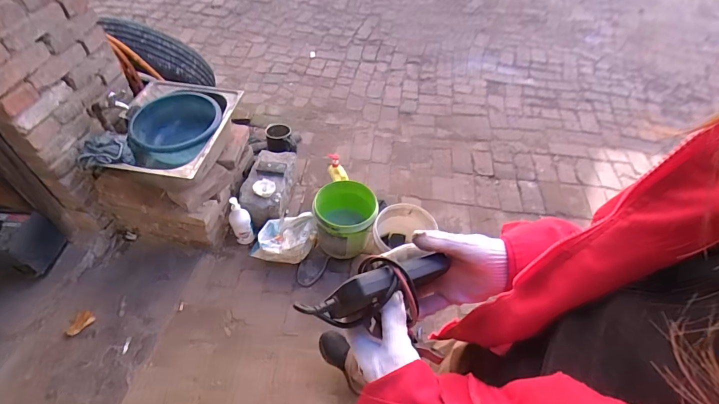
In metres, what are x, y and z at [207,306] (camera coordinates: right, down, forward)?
(-0.574, 0.395, 1.389)

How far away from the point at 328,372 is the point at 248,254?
56.4 cm

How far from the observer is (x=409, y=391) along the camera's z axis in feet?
1.096

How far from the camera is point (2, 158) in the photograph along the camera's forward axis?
1.070 meters

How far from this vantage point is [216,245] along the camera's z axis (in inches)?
58.31

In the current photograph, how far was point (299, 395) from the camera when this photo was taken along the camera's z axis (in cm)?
124.6

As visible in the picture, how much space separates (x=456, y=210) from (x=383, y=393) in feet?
5.231

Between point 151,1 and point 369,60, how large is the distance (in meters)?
1.357

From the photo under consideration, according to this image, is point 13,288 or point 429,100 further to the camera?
point 429,100

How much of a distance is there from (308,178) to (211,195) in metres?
0.515

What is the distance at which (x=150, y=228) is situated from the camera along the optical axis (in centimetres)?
144.9

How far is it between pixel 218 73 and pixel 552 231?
2.012 m

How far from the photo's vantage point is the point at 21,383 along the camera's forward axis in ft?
3.780

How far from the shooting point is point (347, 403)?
126.1cm

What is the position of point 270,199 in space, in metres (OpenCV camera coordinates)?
(-0.366, -0.011, 1.512)

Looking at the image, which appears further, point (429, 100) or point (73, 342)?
point (429, 100)

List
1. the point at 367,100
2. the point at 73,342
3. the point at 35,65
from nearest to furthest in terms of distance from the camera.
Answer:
the point at 35,65, the point at 73,342, the point at 367,100

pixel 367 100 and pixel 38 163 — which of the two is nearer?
pixel 38 163

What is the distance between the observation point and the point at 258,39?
7.238 ft

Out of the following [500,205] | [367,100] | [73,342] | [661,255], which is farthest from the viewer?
[367,100]

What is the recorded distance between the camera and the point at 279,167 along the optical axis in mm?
1559

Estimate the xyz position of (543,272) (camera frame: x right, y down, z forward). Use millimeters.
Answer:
(156, 60, 312)

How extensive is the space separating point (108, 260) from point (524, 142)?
7.742 feet
